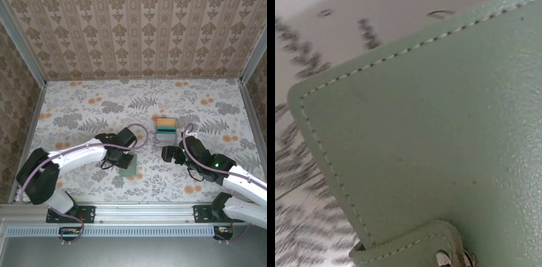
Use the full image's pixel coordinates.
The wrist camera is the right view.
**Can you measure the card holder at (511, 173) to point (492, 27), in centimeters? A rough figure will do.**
3 centimeters

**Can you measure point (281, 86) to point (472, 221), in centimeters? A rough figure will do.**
7 centimeters

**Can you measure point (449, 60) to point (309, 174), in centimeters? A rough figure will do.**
6 centimeters

